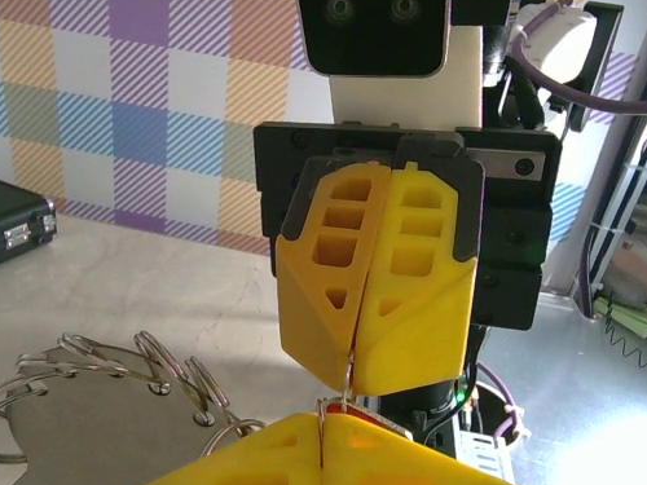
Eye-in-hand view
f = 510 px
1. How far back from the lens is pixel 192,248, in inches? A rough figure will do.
28
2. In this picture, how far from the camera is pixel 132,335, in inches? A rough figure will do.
21
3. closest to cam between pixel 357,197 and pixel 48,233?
pixel 357,197
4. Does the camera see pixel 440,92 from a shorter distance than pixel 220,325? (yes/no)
Yes
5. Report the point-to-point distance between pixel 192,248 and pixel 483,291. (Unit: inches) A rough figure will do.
24
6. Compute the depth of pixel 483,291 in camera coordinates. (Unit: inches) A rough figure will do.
7
